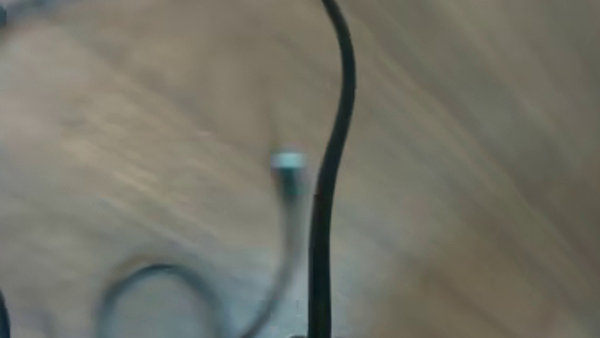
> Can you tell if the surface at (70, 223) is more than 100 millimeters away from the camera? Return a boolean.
True
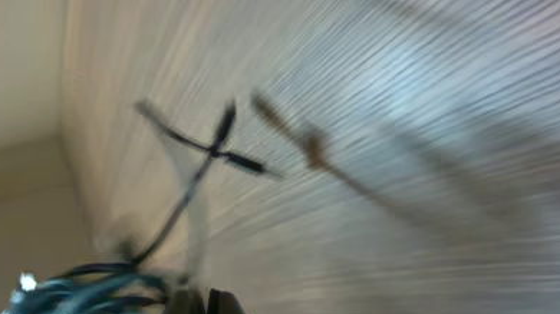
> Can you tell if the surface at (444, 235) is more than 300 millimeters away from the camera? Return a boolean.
False
